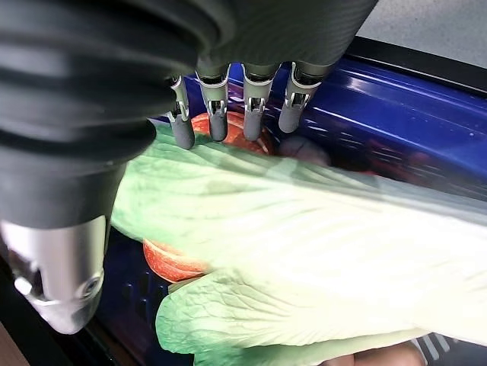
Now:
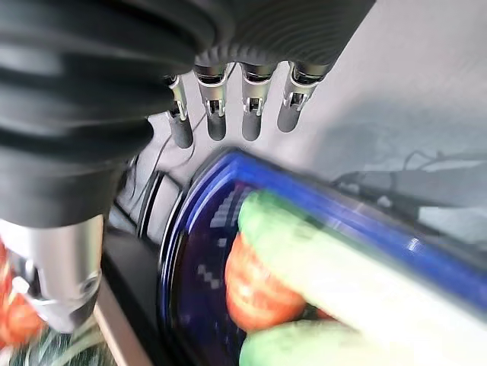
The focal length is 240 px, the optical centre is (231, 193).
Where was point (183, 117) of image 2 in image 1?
on the gripper
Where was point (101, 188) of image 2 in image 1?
on the gripper
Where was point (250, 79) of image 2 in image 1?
on the gripper
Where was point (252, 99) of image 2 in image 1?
on the gripper
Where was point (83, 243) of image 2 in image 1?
on the gripper
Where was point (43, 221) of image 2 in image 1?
on the gripper
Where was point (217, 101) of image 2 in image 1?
on the gripper
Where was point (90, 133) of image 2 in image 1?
on the gripper
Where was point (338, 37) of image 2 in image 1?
on the gripper
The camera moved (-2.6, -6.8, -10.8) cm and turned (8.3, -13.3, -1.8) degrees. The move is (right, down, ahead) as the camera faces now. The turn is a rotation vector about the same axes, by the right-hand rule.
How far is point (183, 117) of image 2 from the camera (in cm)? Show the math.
Match in image 1: it moves with the camera, so can't triangulate
Depth by eye ≈ 15.8 cm
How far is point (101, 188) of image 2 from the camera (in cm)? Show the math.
Match in image 1: it moves with the camera, so can't triangulate
Depth by eye ≈ 5.8 cm
